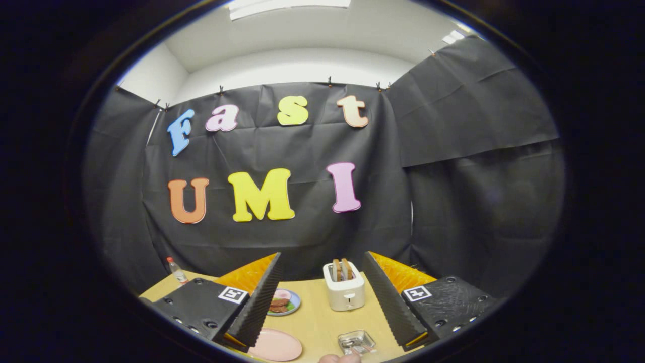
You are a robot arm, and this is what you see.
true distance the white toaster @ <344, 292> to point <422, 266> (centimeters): 68
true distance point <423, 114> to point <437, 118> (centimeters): 12
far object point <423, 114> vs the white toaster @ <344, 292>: point <423, 114>
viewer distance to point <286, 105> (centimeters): 99
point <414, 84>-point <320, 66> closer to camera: point <414, 84>
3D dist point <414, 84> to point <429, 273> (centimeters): 136
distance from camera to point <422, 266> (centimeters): 75
